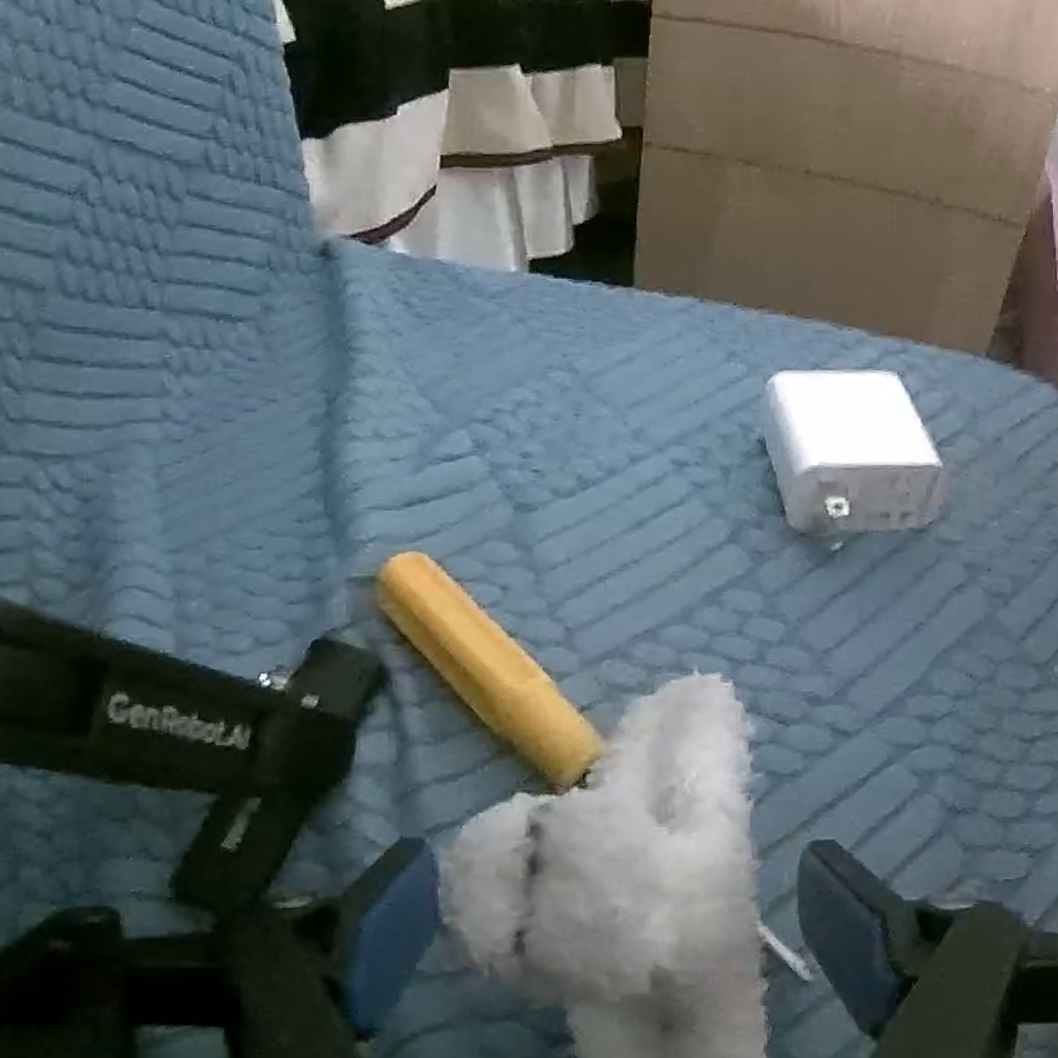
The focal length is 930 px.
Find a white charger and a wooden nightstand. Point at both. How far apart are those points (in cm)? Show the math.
White charger: pixel (856, 460), depth ≈ 28.0 cm
Wooden nightstand: pixel (863, 54), depth ≈ 72.5 cm
Offset across the image ≈ 52.1 cm
Depth offset = 72.5 − 28.0 = 44.5 cm
Total distance = √(offset across the image² + depth offset²) = √(52.1² + 44.5²) = 68.5 cm
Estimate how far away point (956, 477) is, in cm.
32.0
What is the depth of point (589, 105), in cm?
77.2
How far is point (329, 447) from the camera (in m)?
0.322
